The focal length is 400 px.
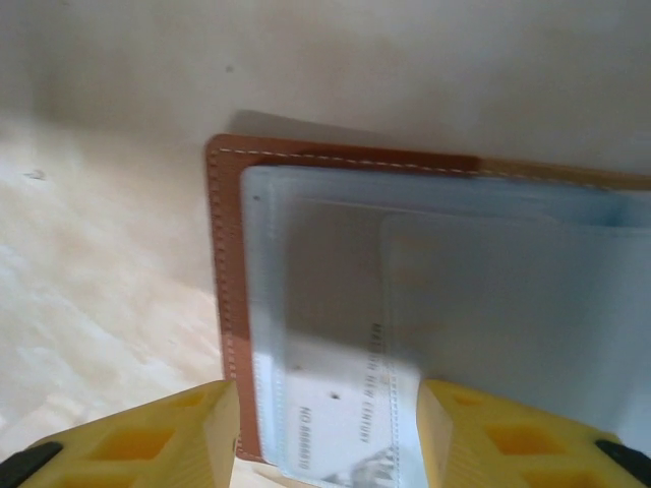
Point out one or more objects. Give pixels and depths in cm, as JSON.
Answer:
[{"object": "pale printed credit card", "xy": [341, 391], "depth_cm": 10.2}]

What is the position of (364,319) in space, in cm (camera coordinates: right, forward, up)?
(0.9, 9.3, -1.6)

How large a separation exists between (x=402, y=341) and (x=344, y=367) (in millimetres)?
17

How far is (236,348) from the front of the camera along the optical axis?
0.115 meters

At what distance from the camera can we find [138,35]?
9.0cm

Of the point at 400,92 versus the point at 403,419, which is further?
the point at 403,419

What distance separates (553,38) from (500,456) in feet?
0.226

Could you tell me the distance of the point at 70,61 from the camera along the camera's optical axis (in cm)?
9.8

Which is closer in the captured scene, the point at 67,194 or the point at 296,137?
the point at 296,137

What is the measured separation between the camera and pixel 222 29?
8.4 cm

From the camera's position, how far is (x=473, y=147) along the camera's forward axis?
7.9cm

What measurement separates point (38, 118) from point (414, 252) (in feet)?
0.349

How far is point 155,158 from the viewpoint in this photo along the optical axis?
102mm

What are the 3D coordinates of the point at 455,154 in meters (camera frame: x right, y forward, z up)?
(0.026, 0.080, 0.019)

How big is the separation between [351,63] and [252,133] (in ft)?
0.089

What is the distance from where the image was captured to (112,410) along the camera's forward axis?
156 mm

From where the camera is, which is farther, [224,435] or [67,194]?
[67,194]

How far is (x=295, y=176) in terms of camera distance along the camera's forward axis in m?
0.085
